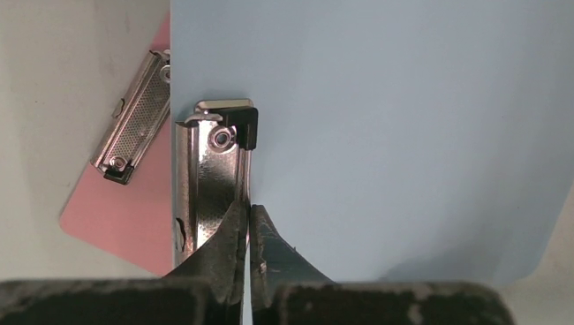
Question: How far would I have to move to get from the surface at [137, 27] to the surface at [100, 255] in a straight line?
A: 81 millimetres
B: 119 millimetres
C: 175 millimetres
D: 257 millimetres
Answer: C: 175 millimetres

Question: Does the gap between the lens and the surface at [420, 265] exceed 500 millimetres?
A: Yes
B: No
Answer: B: No

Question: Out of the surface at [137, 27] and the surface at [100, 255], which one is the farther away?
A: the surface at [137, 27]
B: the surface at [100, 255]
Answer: B: the surface at [100, 255]

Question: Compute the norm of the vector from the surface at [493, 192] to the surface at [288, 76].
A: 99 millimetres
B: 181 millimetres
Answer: B: 181 millimetres

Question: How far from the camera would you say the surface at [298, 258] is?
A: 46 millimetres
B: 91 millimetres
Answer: B: 91 millimetres

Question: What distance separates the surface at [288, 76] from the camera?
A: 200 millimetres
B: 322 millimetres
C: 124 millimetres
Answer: A: 200 millimetres

